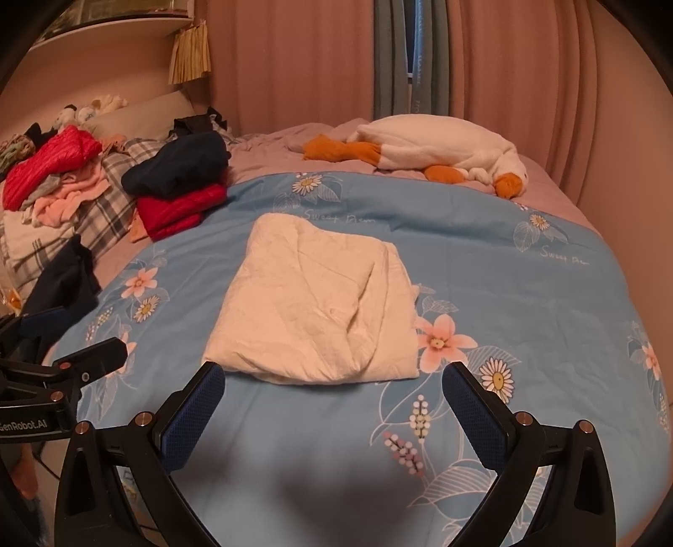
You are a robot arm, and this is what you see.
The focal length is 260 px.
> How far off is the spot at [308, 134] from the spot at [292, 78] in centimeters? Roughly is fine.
44 cm.
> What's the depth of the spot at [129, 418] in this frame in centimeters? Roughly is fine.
25 cm.
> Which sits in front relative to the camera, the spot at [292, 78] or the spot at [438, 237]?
The spot at [438, 237].
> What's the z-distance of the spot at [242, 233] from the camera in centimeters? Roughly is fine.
58 cm.
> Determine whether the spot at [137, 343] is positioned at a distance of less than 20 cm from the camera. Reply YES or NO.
NO.
